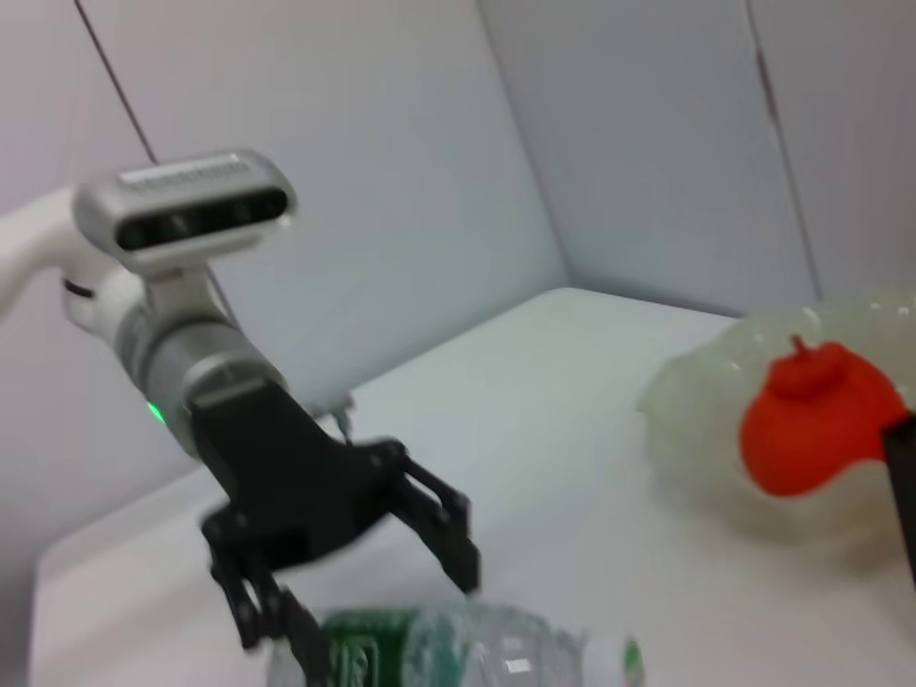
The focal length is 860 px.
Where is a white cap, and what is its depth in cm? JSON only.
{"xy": [611, 661], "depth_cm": 35.8}
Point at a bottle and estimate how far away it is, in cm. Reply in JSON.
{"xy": [468, 644], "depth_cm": 38.3}
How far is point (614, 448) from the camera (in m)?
0.60
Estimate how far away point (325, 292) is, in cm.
90.2
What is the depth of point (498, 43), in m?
0.90
